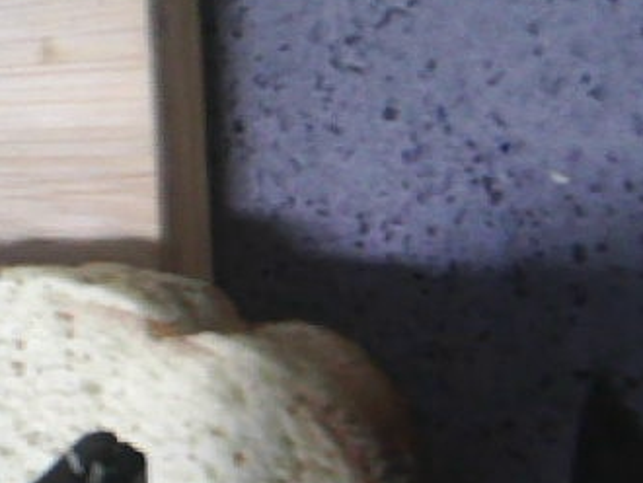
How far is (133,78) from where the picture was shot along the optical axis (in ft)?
0.545

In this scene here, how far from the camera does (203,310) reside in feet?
0.500

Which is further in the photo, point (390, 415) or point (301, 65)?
point (301, 65)

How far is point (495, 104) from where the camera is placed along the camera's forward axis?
0.156 meters

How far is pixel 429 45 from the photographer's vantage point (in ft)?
0.524

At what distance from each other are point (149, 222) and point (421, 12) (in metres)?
0.059

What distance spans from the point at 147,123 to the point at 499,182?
61mm

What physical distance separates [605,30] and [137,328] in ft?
0.280

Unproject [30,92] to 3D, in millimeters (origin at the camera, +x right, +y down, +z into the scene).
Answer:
(-53, -27, 176)

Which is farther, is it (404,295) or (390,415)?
(404,295)

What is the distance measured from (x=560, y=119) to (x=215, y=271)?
0.230 ft

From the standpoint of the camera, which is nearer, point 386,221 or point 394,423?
point 394,423

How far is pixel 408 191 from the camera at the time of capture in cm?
16.4

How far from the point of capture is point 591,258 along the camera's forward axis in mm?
151

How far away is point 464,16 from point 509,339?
54mm

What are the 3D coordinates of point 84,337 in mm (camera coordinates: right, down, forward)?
(-38, 15, 154)

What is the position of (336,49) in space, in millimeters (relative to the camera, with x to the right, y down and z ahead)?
(3, -33, 167)

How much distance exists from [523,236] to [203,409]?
0.190 feet

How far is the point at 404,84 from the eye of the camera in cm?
16.2

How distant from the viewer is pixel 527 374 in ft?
0.517

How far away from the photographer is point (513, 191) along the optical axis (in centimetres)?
15.6
